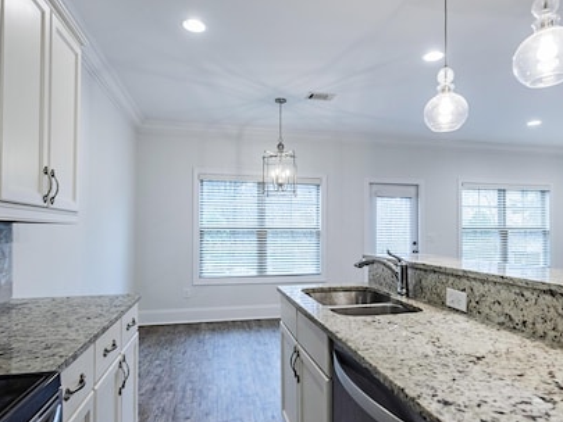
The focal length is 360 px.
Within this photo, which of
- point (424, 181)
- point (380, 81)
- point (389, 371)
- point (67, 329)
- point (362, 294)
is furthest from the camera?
point (424, 181)

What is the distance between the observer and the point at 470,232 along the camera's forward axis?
590cm

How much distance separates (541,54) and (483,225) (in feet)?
16.8

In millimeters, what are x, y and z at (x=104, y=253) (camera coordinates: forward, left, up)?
(3581, 1688, -417)

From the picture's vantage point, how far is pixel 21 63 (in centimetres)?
152

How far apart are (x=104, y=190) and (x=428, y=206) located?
458 cm

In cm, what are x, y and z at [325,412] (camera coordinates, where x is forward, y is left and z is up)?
(142, -18, -82)

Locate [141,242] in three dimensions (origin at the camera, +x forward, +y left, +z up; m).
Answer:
(4.89, 1.84, -0.42)

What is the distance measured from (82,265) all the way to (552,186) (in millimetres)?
7085

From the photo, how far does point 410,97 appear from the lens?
398cm

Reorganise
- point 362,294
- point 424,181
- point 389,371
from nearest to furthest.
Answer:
point 389,371, point 362,294, point 424,181

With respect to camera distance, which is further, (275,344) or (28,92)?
(275,344)

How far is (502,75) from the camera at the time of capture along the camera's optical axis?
3.39m

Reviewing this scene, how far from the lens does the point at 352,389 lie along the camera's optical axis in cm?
114

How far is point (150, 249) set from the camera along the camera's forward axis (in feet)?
16.1

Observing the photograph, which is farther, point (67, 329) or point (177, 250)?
point (177, 250)

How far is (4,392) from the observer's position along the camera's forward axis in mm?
930

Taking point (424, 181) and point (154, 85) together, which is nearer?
point (154, 85)

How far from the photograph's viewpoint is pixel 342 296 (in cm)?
226

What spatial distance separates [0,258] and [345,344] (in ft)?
5.91

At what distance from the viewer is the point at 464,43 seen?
2815mm

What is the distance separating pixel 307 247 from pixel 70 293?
3.26m

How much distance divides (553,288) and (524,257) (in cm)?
597
